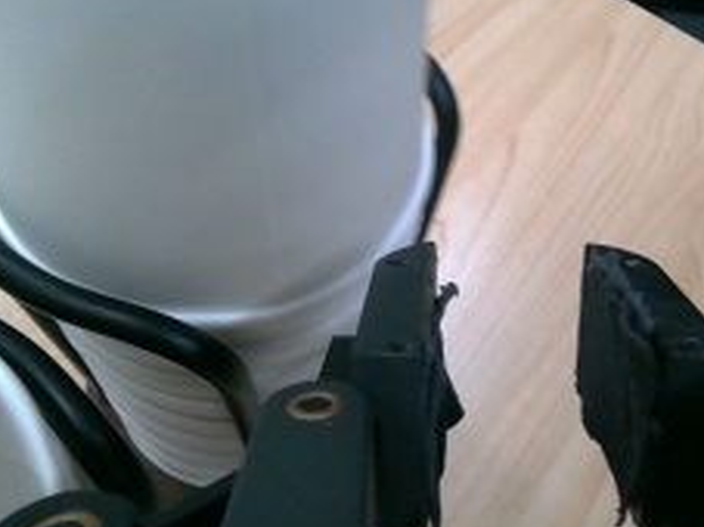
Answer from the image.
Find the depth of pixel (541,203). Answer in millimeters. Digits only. 303
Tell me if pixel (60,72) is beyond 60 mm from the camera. Yes
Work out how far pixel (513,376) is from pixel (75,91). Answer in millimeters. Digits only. 202
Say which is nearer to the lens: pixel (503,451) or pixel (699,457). pixel (699,457)
